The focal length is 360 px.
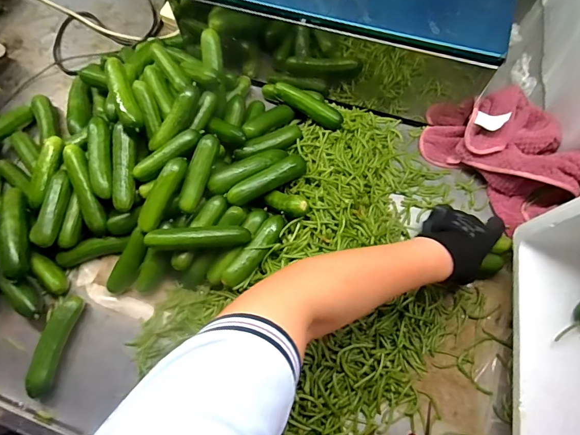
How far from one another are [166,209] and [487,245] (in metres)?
0.42

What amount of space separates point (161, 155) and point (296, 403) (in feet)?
1.20

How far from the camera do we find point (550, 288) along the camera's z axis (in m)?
0.46

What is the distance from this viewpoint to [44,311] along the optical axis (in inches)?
20.18

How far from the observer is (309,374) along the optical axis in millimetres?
447

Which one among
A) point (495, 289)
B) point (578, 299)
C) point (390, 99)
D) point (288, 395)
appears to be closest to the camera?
point (288, 395)

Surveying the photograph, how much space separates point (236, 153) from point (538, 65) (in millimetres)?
570

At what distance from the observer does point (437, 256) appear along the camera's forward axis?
0.38 m

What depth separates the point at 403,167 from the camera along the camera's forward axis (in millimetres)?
581

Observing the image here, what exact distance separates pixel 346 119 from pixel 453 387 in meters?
0.42

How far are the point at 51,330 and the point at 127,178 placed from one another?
0.725 feet

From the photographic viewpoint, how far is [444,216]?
1.477 ft

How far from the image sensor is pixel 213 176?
51.9cm

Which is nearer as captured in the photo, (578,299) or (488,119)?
(578,299)

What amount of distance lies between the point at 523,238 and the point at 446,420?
25.3 centimetres

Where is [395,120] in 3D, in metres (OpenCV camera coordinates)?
(0.181, -0.165, 0.616)

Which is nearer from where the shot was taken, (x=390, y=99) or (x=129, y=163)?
(x=129, y=163)

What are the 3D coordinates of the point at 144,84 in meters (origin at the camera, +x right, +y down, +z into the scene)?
(-0.207, -0.190, 0.532)

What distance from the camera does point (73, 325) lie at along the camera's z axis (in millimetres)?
503

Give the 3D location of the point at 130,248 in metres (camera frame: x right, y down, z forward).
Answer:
(-0.217, 0.043, 0.502)

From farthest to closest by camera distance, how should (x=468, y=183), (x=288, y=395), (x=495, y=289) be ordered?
(x=468, y=183) → (x=495, y=289) → (x=288, y=395)

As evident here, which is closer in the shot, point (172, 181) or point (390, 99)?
point (172, 181)

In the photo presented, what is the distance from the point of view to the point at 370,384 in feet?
1.48
